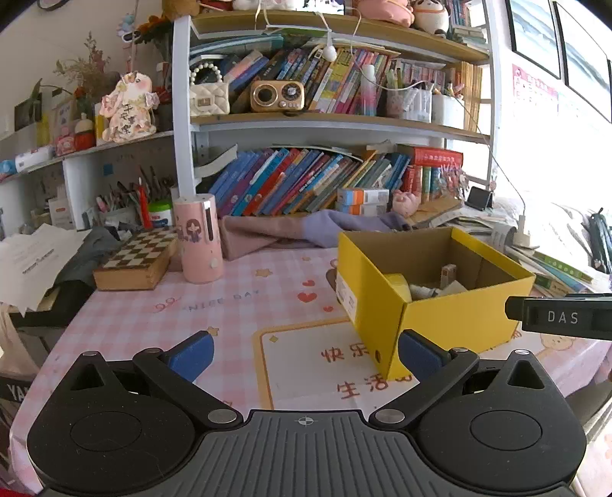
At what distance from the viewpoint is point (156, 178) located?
2.728 feet

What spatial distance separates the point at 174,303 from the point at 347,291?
304 millimetres

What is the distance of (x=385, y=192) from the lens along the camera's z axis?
0.79 meters

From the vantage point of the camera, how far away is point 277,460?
4.7 cm

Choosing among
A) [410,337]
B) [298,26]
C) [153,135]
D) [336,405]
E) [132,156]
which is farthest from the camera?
[132,156]

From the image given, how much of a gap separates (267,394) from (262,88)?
2.163 ft

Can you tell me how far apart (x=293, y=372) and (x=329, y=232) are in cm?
42.4

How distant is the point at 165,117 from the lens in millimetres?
630

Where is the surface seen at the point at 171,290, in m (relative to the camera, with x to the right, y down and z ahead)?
(-0.264, 0.051, 0.512)

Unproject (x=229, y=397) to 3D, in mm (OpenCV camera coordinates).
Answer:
(-91, 156, 298)

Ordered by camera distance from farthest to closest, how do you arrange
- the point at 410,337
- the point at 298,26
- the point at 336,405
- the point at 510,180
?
the point at 510,180 > the point at 298,26 > the point at 336,405 > the point at 410,337

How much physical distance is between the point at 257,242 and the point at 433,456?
2.128ft

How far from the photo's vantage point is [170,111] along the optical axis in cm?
63.5

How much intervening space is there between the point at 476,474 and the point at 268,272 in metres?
0.56

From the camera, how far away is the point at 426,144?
3.301ft

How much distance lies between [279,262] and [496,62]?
956mm

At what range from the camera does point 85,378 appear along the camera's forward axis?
2.65 inches

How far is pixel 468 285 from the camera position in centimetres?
46.4

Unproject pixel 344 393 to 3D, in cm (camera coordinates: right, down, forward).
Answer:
(4.3, 15.1, 30.8)

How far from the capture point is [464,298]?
0.28m

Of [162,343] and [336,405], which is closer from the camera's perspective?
[336,405]

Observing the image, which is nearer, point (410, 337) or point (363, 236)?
point (410, 337)

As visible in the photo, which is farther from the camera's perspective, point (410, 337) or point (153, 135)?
point (153, 135)
